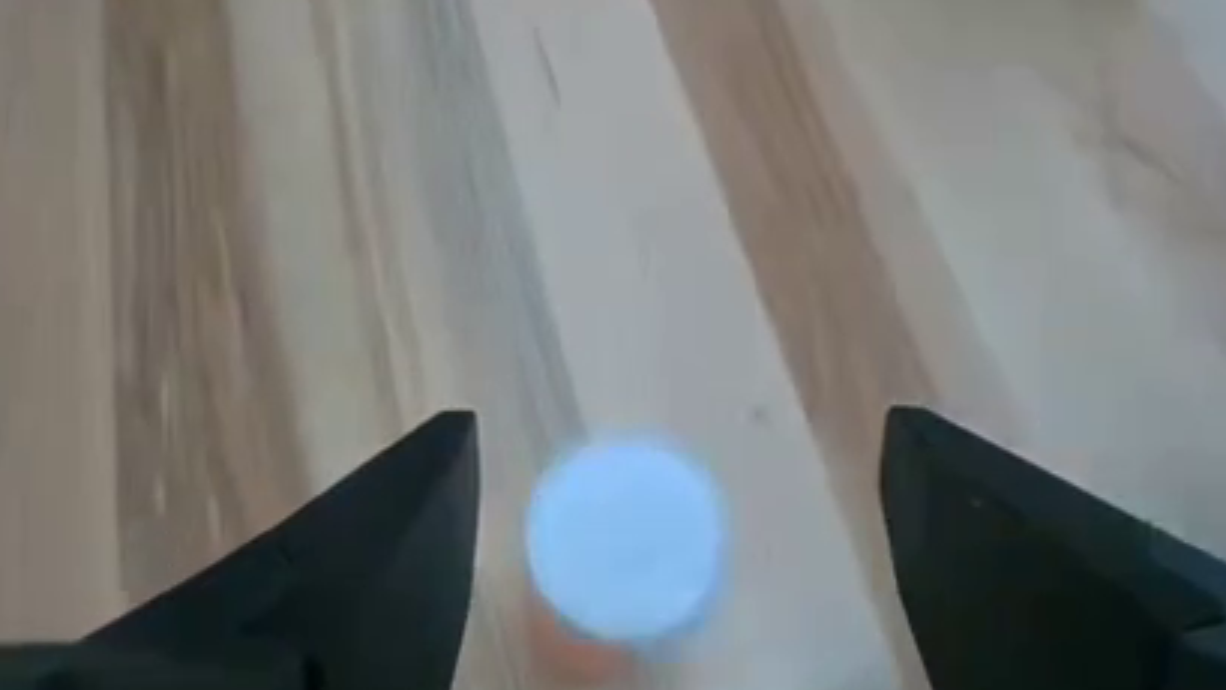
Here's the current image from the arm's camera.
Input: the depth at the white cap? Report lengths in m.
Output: ~0.12 metres
